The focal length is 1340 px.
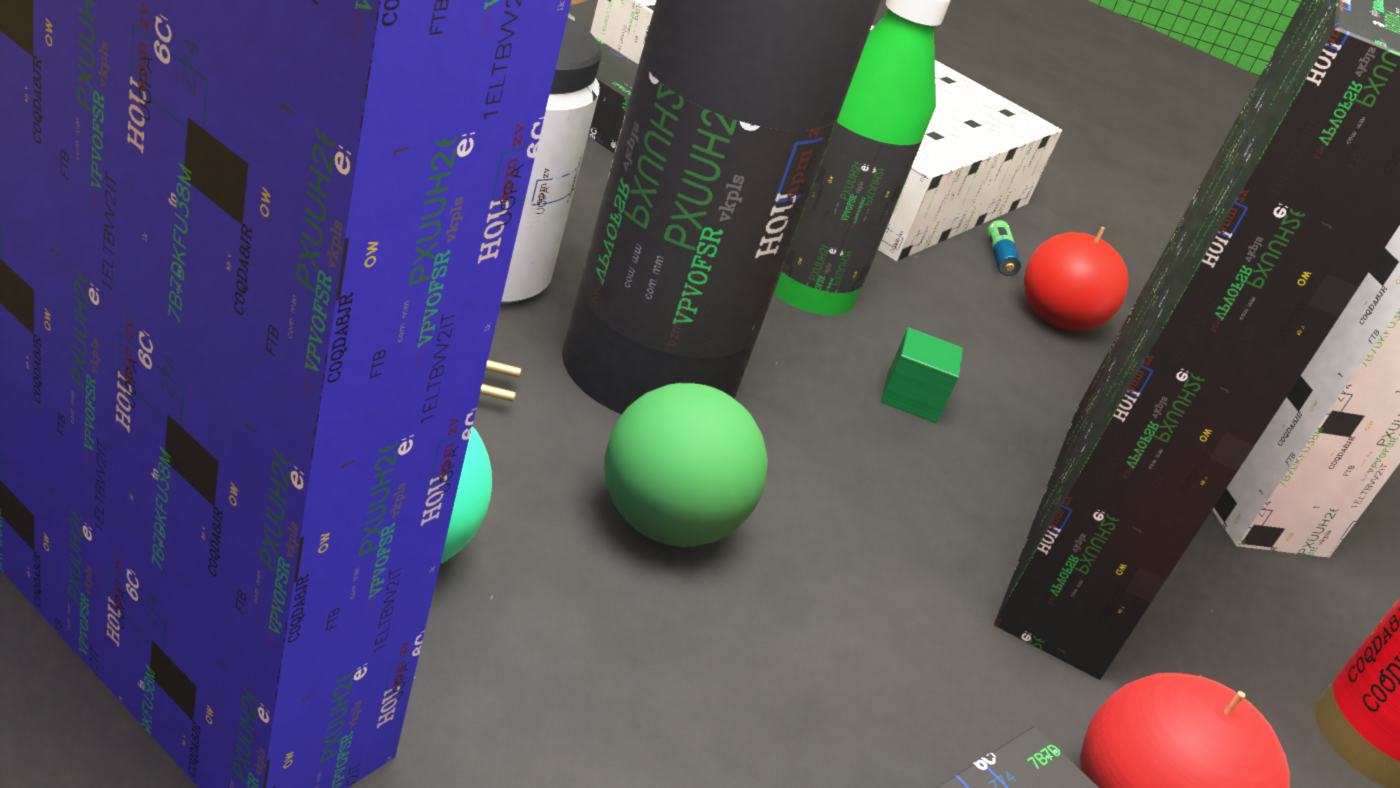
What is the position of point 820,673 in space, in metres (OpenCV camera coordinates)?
(0.047, 0.109, 0.523)

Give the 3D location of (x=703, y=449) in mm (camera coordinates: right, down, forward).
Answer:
(1, 21, 518)

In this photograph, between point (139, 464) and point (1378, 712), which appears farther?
point (1378, 712)

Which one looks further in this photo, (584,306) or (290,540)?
(584,306)

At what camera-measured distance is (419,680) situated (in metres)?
0.465

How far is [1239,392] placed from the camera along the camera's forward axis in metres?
0.487

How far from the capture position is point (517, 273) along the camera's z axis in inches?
25.68

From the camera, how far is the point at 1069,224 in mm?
953

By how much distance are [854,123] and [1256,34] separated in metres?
3.468

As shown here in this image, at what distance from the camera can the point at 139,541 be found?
0.381 metres

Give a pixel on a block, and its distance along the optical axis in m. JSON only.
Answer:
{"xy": [922, 375], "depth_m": 0.679}

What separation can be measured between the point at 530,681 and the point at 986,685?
189mm

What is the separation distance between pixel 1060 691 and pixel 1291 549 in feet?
0.677

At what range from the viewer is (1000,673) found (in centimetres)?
55.2

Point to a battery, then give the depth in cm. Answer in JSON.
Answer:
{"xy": [1004, 248], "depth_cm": 85.8}

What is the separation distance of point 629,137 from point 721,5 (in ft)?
0.256

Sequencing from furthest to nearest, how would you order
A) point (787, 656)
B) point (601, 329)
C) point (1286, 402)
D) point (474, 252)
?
1. point (1286, 402)
2. point (601, 329)
3. point (787, 656)
4. point (474, 252)

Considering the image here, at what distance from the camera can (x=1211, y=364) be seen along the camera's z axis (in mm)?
486

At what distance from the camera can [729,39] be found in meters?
0.520
